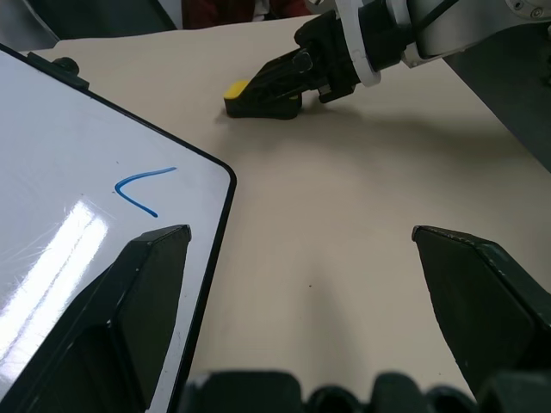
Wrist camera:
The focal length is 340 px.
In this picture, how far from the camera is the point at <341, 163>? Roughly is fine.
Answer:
251 mm
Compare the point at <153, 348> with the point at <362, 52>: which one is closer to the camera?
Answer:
the point at <153, 348>
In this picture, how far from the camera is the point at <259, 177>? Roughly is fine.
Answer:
244 mm
